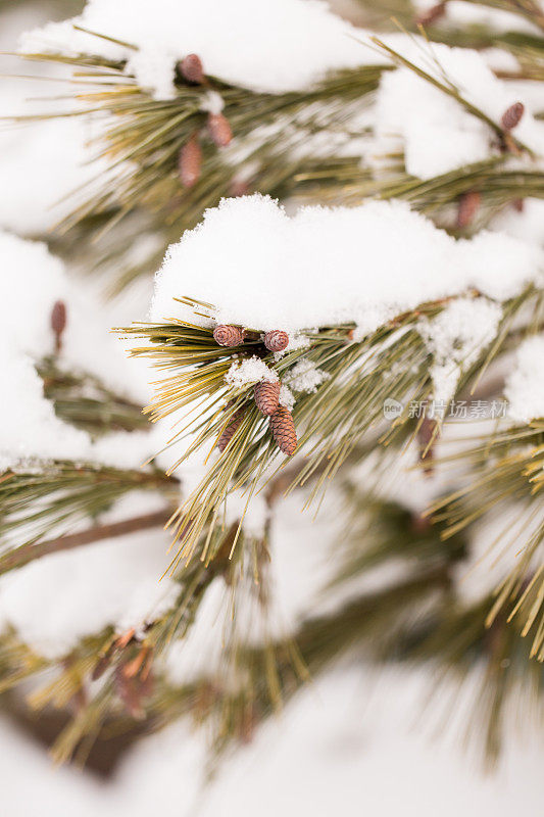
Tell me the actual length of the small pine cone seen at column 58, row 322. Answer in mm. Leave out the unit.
27

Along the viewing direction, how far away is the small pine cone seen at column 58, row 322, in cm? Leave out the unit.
41.5

